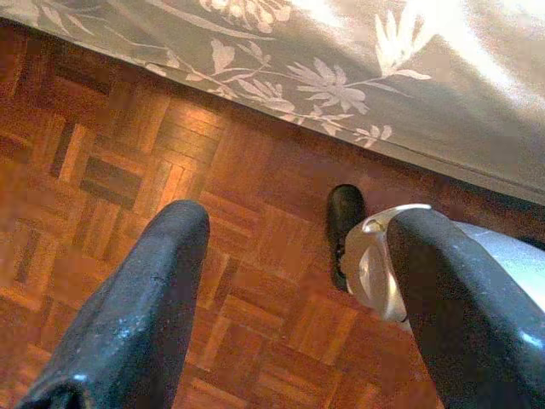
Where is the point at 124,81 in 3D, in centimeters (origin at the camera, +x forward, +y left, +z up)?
(68.5, 30.1, 25.3)

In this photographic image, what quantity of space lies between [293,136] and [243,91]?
0.240m

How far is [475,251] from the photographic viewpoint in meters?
0.072

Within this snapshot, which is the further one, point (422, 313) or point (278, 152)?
point (278, 152)

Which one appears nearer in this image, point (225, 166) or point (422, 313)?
point (422, 313)

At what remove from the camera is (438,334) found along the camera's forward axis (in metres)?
0.077

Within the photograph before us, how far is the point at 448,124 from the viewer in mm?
299

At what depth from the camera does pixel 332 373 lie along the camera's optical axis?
702 millimetres

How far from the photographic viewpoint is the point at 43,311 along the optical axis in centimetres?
77.5

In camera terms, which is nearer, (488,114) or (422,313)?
(422,313)

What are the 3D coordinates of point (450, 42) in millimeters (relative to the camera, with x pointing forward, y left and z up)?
(225, -118, 110)

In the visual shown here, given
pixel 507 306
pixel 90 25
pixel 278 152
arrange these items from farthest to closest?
pixel 278 152 → pixel 90 25 → pixel 507 306

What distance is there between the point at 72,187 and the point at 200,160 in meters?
0.293

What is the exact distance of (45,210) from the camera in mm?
747

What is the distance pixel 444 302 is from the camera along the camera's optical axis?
7.4 cm

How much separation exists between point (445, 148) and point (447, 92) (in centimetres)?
11.0

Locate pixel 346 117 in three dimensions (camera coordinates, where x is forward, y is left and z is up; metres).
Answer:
(0.382, -0.081, 0.100)

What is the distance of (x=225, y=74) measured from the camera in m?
0.386

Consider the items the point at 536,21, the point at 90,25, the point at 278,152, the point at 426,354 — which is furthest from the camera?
the point at 278,152

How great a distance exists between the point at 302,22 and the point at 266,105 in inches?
7.65

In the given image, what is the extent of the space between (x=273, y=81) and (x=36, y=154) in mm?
638

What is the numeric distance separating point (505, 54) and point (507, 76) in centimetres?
1.5

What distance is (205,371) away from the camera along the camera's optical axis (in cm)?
73.8
